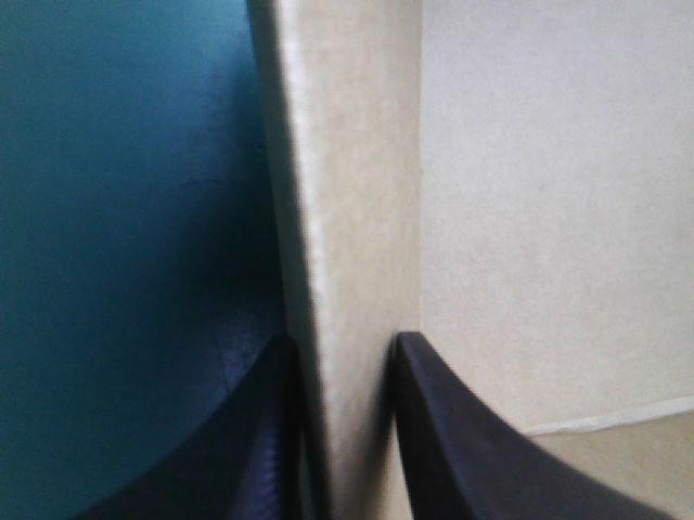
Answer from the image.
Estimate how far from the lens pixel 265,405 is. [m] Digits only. 0.086
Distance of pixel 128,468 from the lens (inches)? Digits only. 8.1
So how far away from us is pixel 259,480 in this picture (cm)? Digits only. 6.7
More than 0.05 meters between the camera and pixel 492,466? yes
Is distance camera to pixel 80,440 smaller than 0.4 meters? yes
